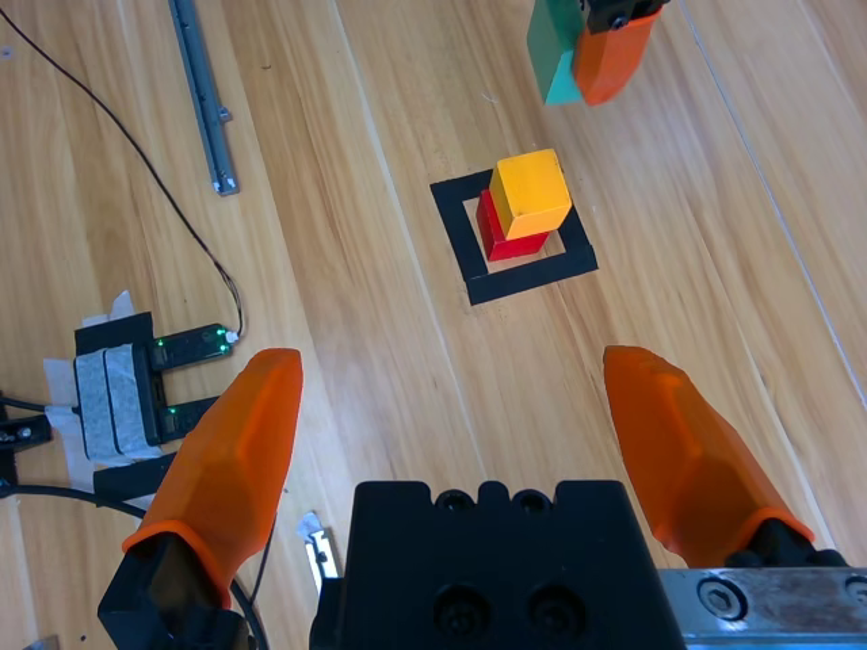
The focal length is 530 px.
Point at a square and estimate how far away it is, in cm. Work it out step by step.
Location: (529, 183)
Edge pixels: (519, 155), (541, 232)
Size in pixels = √((541 - 519)² + (232 - 155)²) = 80 px
Real size ≈ 5.1 cm
Depth = focal length × real size / size in pixels = 530 × 5.1 / 80 = 33.8 cm
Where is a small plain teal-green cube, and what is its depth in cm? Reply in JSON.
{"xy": [558, 20], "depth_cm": 22.9}
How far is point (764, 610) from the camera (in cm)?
7.2
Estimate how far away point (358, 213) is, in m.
0.408
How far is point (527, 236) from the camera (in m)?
0.363
